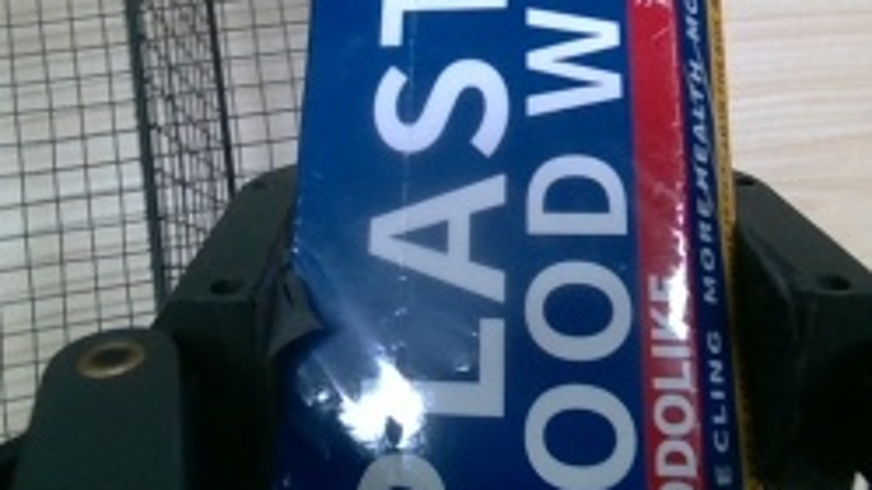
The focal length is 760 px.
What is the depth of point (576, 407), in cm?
7.5
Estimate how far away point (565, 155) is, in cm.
8.3
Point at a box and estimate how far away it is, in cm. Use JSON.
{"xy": [513, 428], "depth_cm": 7.5}
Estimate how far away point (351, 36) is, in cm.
9.0
